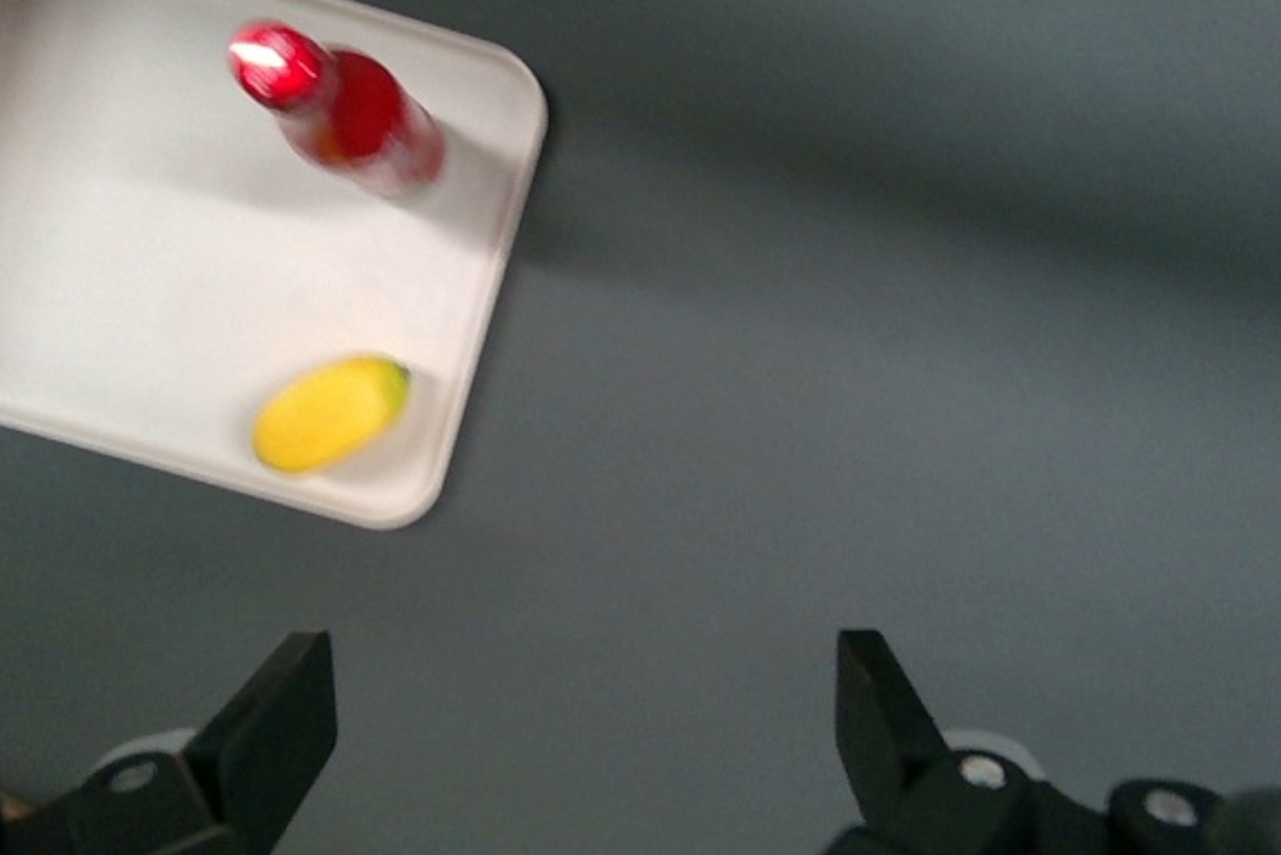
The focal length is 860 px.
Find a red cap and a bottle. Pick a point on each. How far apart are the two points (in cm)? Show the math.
Red cap: pixel (276, 61), depth ≈ 30.0 cm
Bottle: pixel (345, 112), depth ≈ 33.3 cm
Difference across the image ≈ 1.6 cm
Depth difference = 33.3 − 30.0 = 3.3 cm
Distance = √(difference across the image² + depth difference²) = √(1.6² + 3.3²) = 3.7 cm
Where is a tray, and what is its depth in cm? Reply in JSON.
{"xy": [134, 263], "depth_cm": 46.5}
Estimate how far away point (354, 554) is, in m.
0.479
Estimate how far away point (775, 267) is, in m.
0.484
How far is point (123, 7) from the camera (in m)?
0.458
